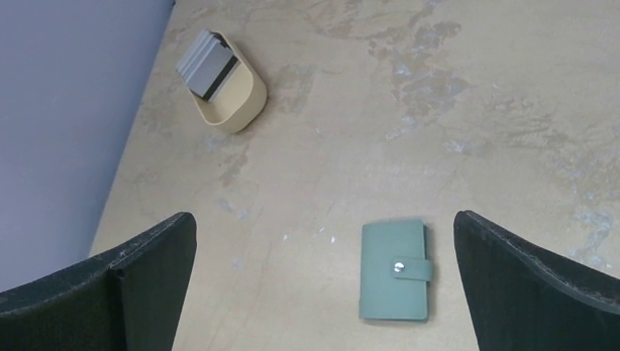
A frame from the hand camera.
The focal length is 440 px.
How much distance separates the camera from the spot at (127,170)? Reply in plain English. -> Relative to the camera, the spot at (127,170) sits at a depth of 804 mm.
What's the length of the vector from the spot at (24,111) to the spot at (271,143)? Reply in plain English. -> Going straight from the spot at (24,111) to the spot at (271,143) covers 426 mm.
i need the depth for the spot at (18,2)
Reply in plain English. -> The camera sees the spot at (18,2) at a depth of 719 mm.
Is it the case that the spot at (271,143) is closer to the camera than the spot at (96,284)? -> no
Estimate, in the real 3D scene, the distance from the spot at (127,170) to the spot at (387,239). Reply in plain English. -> The spot at (127,170) and the spot at (387,239) sit about 529 mm from each other.
